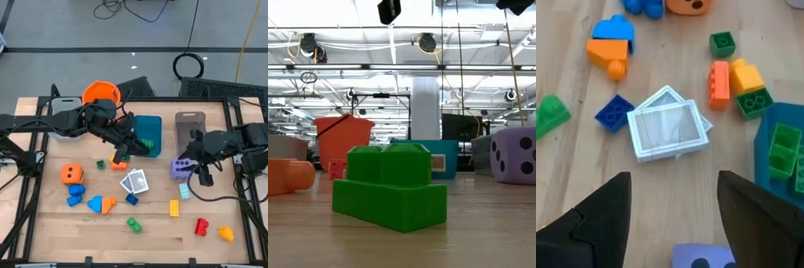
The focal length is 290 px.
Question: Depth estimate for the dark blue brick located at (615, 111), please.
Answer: About 0.389 metres.

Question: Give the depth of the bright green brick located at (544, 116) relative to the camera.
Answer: About 0.378 metres.

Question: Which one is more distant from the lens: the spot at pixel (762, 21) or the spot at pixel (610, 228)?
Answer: The spot at pixel (762, 21).

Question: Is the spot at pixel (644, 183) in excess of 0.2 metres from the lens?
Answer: Yes.

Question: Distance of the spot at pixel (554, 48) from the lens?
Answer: About 0.459 metres.

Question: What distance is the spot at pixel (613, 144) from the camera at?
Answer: About 0.391 metres.

